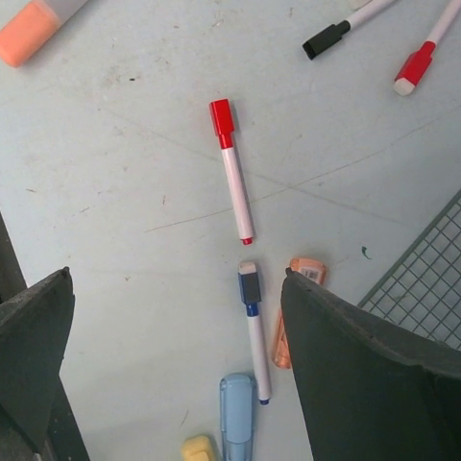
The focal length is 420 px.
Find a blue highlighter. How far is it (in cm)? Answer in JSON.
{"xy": [238, 383], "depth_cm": 30.9}
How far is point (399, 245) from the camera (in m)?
0.322
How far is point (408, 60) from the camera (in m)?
0.304
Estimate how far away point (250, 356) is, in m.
0.320
